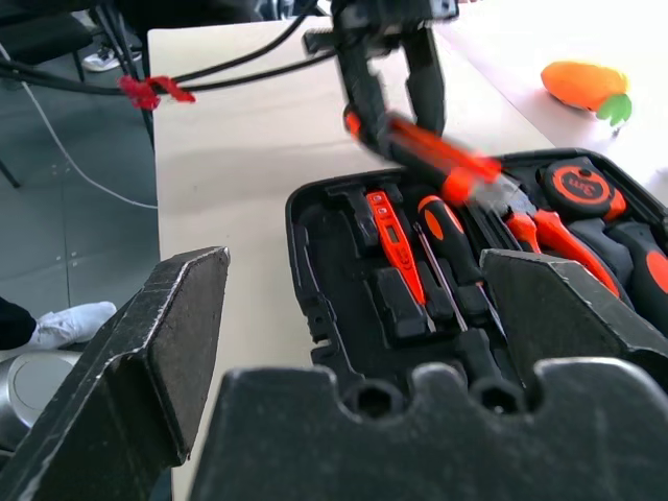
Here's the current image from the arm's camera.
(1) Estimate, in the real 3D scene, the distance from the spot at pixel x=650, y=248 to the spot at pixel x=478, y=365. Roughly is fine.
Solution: 16 cm
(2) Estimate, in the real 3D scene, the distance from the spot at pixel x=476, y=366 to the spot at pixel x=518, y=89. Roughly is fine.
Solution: 34 cm
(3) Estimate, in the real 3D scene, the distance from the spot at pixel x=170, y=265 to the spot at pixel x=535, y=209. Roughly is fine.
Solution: 30 cm
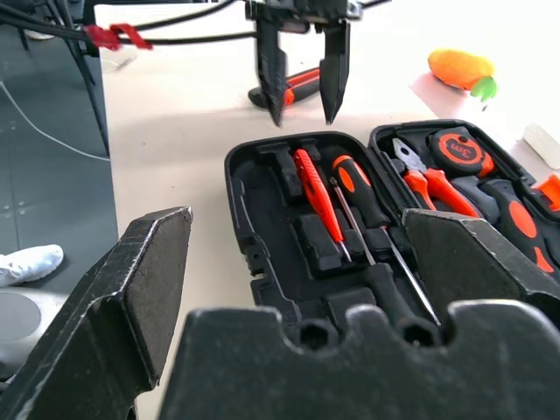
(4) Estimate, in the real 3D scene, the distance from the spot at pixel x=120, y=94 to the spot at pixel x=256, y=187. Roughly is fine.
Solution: 20 cm
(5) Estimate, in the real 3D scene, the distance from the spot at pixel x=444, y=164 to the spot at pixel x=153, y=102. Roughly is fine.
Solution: 31 cm
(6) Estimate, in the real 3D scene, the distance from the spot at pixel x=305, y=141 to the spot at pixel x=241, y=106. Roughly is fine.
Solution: 10 cm
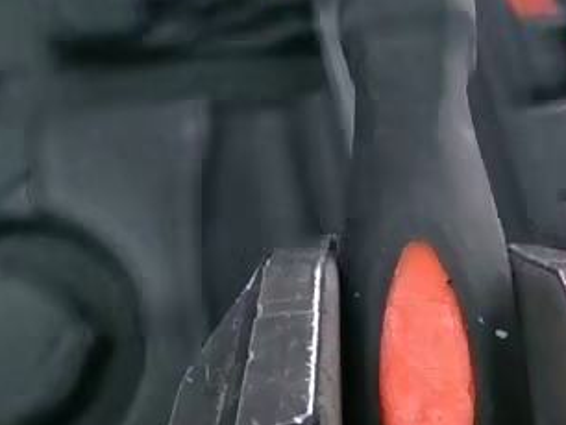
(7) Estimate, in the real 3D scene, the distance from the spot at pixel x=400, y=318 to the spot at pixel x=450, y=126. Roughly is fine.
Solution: 3 cm
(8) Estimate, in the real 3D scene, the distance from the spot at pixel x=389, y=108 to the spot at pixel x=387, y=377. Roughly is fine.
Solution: 3 cm
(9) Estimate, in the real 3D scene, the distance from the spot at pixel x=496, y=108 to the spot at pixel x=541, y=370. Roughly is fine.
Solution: 12 cm
